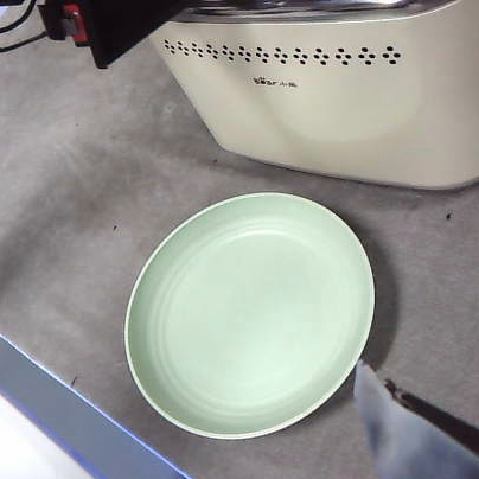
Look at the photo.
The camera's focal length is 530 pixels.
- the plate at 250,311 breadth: 19.6 cm
